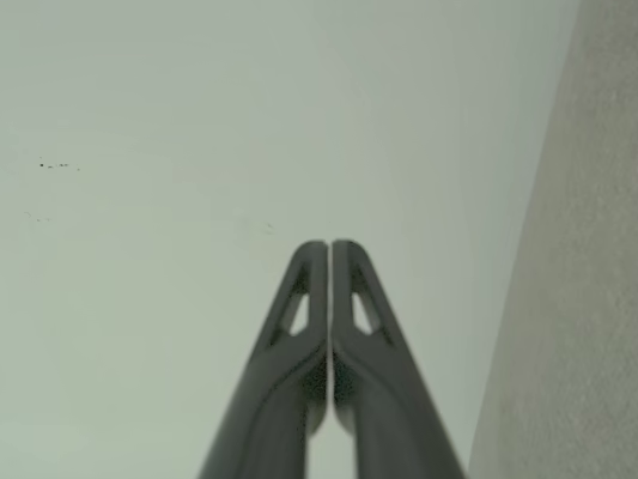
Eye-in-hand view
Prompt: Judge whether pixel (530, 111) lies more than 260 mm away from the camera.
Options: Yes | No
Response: Yes

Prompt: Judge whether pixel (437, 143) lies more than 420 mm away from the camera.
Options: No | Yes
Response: Yes

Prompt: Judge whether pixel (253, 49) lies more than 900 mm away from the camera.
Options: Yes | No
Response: No

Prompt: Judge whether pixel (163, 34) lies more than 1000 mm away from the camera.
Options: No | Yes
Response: No

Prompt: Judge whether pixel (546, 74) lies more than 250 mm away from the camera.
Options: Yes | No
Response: Yes

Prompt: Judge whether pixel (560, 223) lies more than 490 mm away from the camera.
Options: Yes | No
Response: No

